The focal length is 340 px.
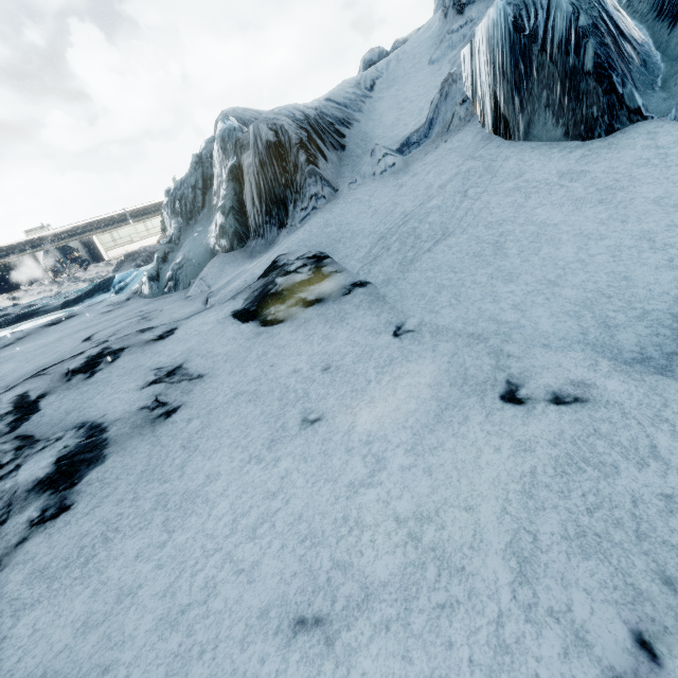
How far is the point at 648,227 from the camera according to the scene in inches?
96.4

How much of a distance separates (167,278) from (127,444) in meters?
9.18

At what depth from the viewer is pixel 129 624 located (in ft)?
4.69

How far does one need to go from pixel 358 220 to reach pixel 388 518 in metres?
5.05

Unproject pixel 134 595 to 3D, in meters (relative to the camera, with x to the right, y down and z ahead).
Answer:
(-0.93, 1.17, 1.54)

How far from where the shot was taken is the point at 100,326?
338 inches

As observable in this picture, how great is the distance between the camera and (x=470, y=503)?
147 cm

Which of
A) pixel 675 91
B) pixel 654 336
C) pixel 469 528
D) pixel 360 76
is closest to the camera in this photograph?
pixel 469 528

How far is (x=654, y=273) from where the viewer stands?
7.09ft

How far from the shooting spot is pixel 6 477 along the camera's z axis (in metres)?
2.47

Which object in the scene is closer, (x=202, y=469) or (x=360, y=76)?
(x=202, y=469)

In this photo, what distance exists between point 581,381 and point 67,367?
508 centimetres

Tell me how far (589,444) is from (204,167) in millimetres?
13369

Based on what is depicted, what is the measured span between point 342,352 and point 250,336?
4.49 ft

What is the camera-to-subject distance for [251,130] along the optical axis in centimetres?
793

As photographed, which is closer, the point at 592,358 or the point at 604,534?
the point at 604,534

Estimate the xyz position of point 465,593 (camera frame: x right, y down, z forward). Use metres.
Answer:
(0.44, 0.89, 1.19)

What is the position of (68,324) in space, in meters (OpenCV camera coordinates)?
(-8.53, -0.45, 10.69)

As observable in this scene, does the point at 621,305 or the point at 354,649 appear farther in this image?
the point at 621,305

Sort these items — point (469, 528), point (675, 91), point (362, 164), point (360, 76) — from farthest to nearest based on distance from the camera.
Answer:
point (360, 76)
point (362, 164)
point (675, 91)
point (469, 528)

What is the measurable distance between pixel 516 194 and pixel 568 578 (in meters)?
3.66

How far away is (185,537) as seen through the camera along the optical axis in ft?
5.82

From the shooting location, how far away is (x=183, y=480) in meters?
2.17
